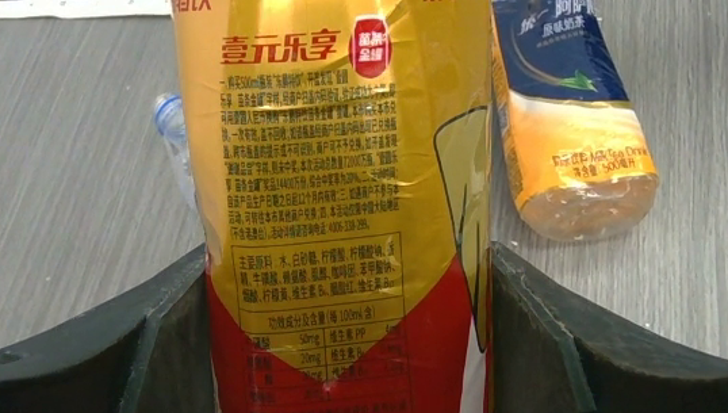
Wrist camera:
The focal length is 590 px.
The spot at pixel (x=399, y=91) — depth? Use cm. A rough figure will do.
9 centimetres
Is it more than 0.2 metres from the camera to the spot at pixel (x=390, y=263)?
no
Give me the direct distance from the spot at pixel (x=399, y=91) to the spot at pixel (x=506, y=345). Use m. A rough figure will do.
0.05 metres
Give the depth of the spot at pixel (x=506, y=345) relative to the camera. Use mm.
113 millimetres
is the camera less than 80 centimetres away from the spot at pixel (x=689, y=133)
yes
